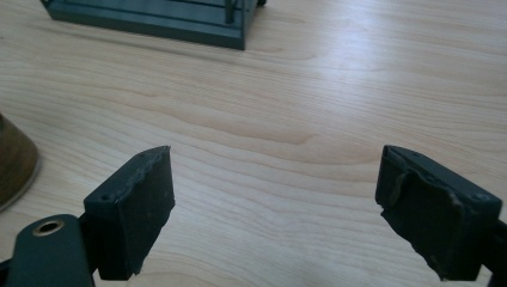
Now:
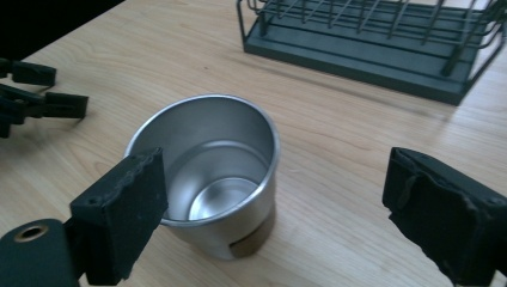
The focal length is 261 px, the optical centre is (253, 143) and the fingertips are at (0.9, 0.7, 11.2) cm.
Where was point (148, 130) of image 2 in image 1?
out of view
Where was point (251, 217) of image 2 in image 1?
out of view
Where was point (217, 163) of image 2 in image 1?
out of view
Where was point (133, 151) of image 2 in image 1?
out of view
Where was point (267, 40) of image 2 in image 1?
[71, 3]
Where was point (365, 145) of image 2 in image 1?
[152, 92]
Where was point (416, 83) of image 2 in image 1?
[206, 32]
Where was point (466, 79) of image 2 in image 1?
[243, 24]
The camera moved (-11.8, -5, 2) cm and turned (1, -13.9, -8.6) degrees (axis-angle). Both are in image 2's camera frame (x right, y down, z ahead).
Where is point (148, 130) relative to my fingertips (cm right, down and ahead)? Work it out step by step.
Same point in image 1: out of view, so can't triangulate
Estimated depth ≈ 14.6 cm
Right of the camera = (x − centre x) × depth / focal length = (148 − 253) × 14.6 / 261 = -5.9 cm
Down from the camera = (y − centre y) × depth / focal length = (130 − 143) × 14.6 / 261 = -0.7 cm
From the fingertips = (right, down, depth) − fingertips = (-5.9, -0.7, 14.6) − (0.9, 0.7, 11.2) = (-6.8, -1.4, 3.4) cm
Would the fingertips close on that exact spot? no
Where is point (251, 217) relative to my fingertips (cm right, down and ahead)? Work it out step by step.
Same point in image 1: out of view, so can't triangulate
Estimated depth ≈ 12.2 cm
Right of the camera = (x − centre x) × depth / focal length = (251 − 253) × 12.2 / 261 = -0.1 cm
Down from the camera = (y − centre y) × depth / focal length = (217 − 143) × 12.2 / 261 = 3.5 cm
From the fingertips = (right, down, depth) − fingertips = (-0.1, 3.5, 12.2) − (0.9, 0.7, 11.2) = (-1.0, 2.8, 1.0) cm
Would the fingertips close on that exact spot? no
